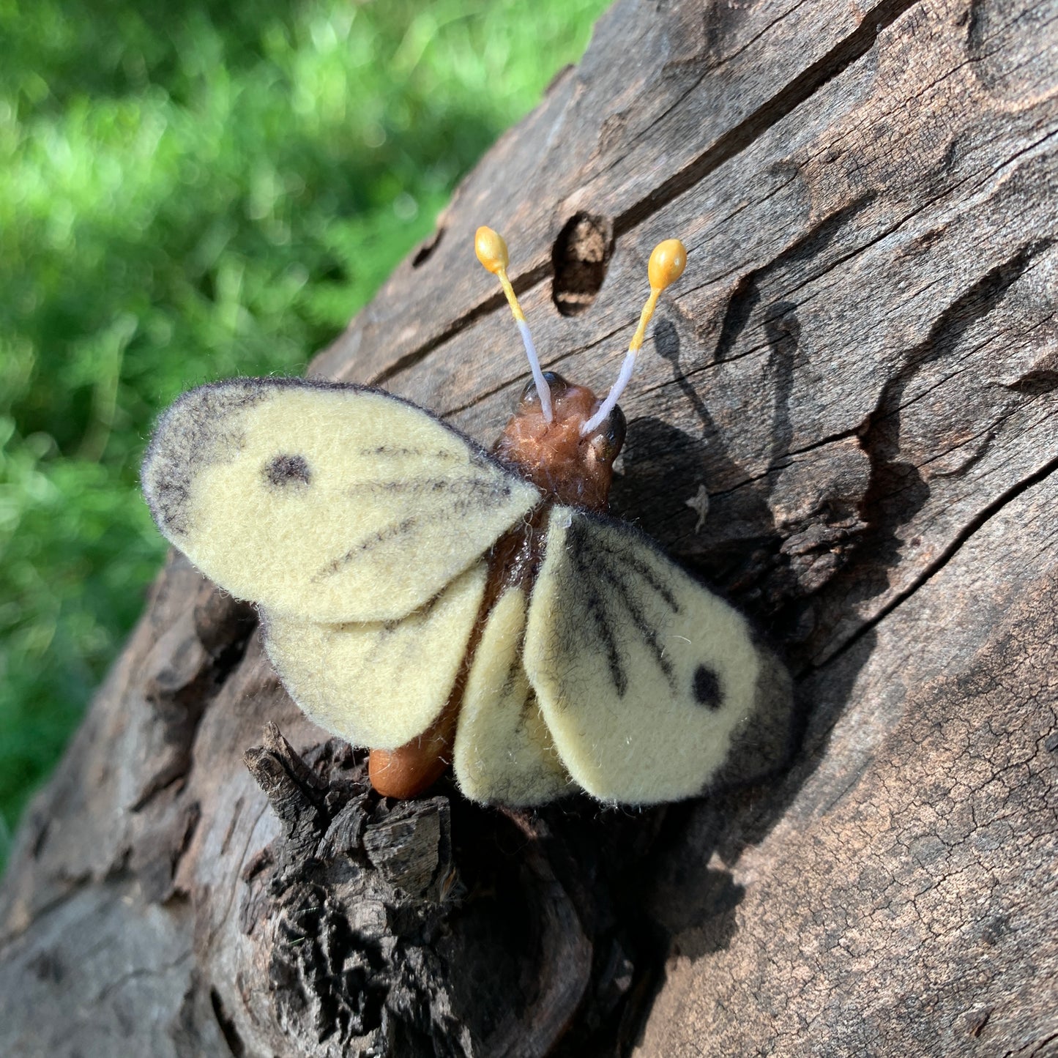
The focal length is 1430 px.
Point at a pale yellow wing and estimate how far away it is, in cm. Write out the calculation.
Position in the image: (326, 496)
Edge pixels: (145, 468), (510, 525)
Apparent span = sqrt((510 - 145)^2 + (525 - 468)^2) = 369 px
Real span ≈ 3.4 cm
Distance = focal length * real span / apparent span = 1430 * 3.4 / 369 = 13.2 cm
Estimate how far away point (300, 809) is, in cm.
13.7
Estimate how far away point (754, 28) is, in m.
0.139
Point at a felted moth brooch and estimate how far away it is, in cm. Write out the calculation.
Position in the image: (460, 583)
Edge pixels: (164, 418), (735, 731)
Apparent span = sqrt((735 - 164)^2 + (731 - 418)^2) = 651 px
Real span ≈ 6.1 cm
Distance = focal length * real span / apparent span = 1430 * 6.1 / 651 = 13.4 cm
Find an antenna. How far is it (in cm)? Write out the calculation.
Position in the image: (660, 280)
Edge pixels: (584, 436), (677, 239)
Apparent span = sqrt((677 - 584)^2 + (436 - 239)^2) = 218 px
Real span ≈ 2.0 cm
Distance = focal length * real span / apparent span = 1430 * 2.0 / 218 = 13.1 cm
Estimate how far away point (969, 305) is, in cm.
13.3
